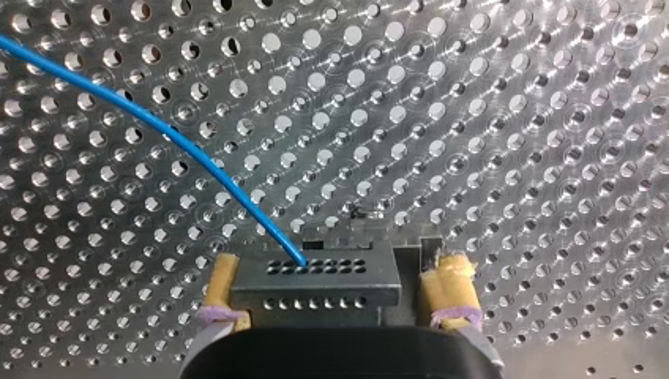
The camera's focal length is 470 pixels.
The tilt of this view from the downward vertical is 23 degrees.
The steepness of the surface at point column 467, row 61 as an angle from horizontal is 0 degrees.
